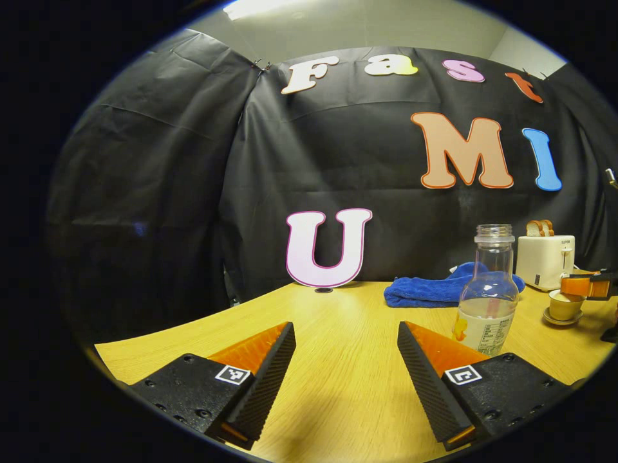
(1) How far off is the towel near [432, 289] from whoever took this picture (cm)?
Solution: 41 centimetres.
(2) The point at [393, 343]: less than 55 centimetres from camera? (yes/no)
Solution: Yes.
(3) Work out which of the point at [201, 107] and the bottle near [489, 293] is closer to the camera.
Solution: The bottle near [489, 293].
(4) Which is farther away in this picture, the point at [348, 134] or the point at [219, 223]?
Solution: The point at [219, 223].
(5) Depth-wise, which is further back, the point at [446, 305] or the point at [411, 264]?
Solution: The point at [411, 264].
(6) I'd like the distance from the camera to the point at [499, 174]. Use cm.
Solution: 45 centimetres.
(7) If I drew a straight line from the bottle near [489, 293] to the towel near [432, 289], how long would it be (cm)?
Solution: 35 centimetres.
